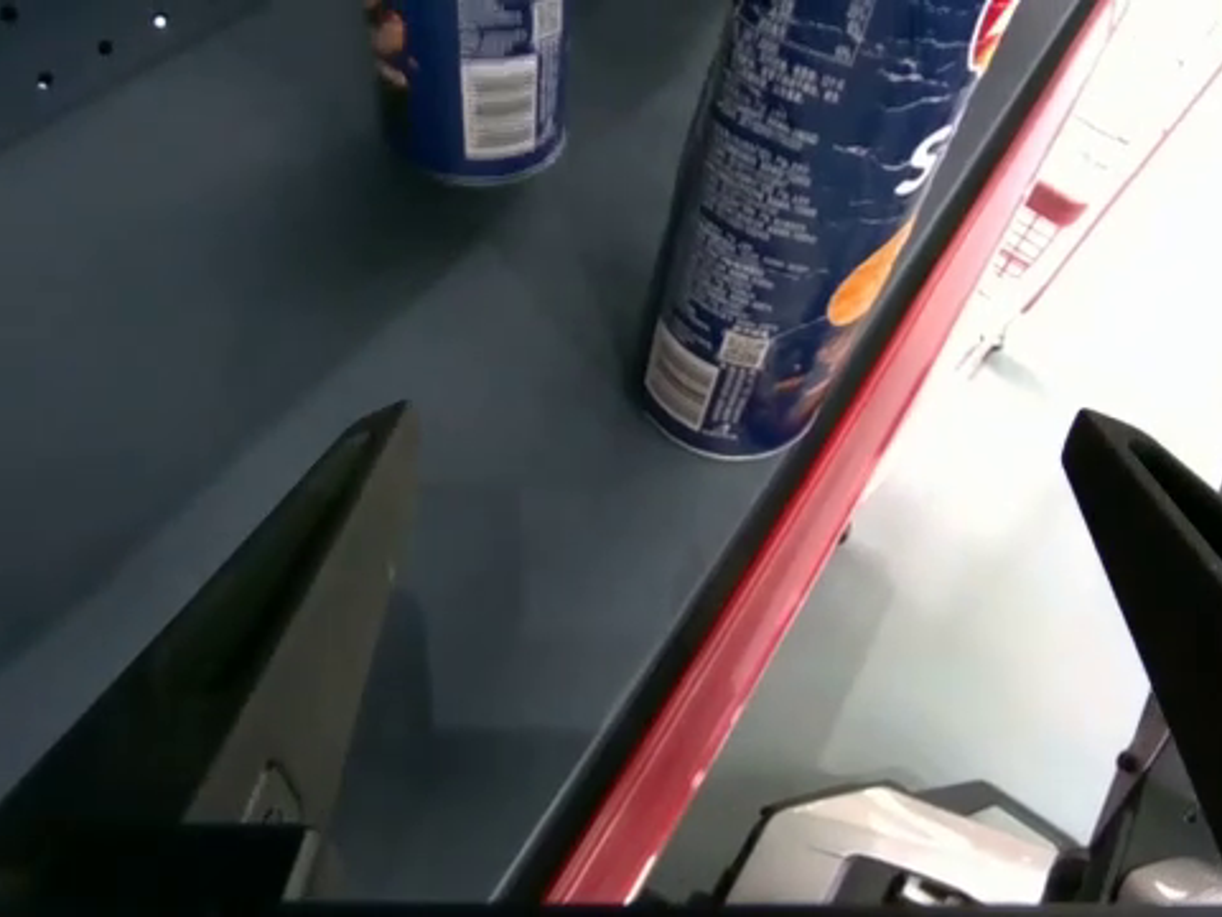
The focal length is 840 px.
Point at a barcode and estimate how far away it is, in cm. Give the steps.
Pixel: (678, 373)
Endpoints: (649, 358), (708, 402)
Apparent span = √((708 - 649)² + (402 - 358)²) = 74 px
Physical span ≈ 2.4 cm
Distance from the camera = focal length · physical span / apparent span = 840 · 2.4 / 74 = 27.2 cm
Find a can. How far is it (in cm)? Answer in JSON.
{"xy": [843, 77], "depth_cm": 16.3}
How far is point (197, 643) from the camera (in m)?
0.080
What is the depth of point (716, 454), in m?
0.277
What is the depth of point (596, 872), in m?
0.216
